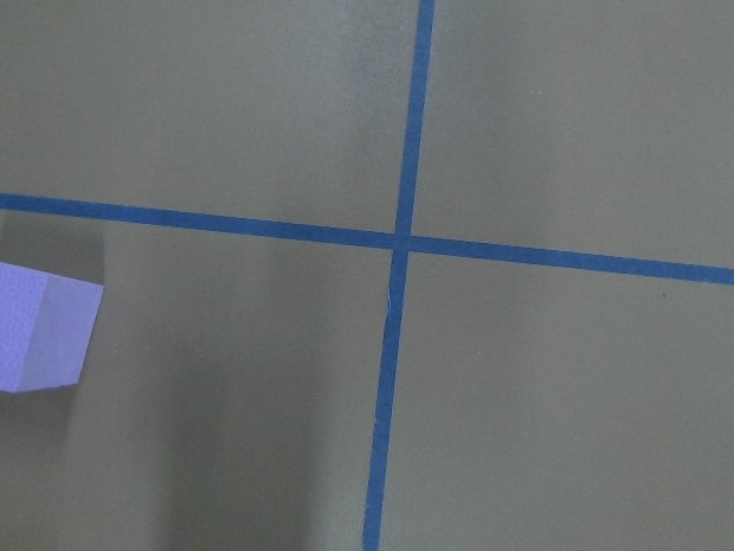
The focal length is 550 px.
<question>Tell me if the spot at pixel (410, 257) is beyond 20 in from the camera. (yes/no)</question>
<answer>no</answer>
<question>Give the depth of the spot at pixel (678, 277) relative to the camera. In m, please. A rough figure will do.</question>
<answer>About 0.34 m.</answer>
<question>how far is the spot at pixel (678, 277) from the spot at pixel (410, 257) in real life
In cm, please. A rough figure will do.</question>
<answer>17 cm or so.</answer>
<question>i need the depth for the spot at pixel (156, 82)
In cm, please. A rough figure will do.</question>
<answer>That's 35 cm.</answer>
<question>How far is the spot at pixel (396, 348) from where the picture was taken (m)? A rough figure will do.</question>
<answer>It's roughly 0.33 m from the lens.</answer>
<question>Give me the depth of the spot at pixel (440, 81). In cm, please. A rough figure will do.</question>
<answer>The spot at pixel (440, 81) sits about 35 cm away.</answer>
